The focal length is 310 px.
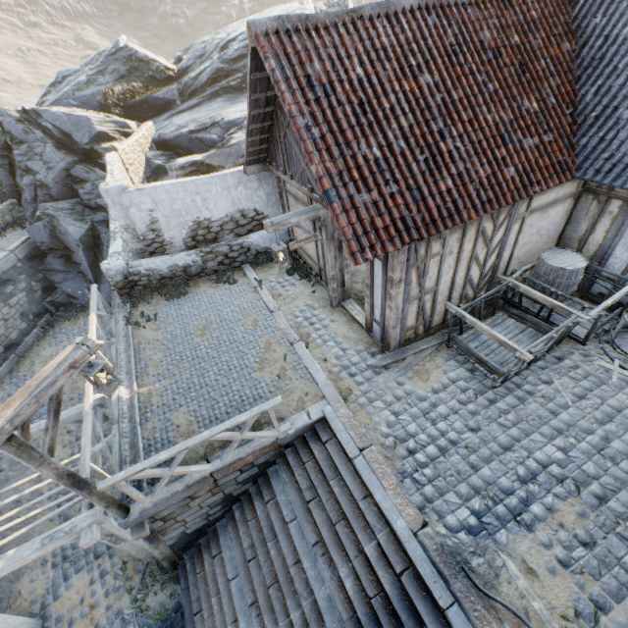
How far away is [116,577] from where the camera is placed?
7.54 metres

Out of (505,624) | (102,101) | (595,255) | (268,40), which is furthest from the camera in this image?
(102,101)

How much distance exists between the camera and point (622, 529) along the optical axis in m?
4.55

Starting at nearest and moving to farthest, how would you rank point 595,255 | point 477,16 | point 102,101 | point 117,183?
point 477,16 < point 595,255 < point 117,183 < point 102,101

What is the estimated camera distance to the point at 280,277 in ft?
33.7

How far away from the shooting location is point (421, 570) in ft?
14.6

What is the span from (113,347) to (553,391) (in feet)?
34.0

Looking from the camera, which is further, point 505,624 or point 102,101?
point 102,101

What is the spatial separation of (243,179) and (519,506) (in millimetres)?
10195

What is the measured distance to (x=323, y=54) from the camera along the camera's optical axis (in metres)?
5.41

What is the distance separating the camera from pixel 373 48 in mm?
5707

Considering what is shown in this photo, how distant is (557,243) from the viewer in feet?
26.5

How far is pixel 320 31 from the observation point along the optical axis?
546 centimetres

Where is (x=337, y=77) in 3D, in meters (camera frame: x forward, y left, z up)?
(5.46, -0.40, 4.12)

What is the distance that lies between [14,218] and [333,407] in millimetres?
20472

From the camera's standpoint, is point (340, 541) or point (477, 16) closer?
point (340, 541)

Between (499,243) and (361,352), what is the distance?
3875 millimetres

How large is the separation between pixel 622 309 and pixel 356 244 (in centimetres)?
674

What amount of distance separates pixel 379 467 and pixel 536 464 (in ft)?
8.62

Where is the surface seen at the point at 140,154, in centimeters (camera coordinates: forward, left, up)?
(1562, 862, 793)

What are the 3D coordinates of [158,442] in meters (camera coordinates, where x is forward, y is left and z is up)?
(6.43, 3.18, -2.62)

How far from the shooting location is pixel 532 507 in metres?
4.87

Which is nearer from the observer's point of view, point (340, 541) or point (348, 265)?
point (340, 541)
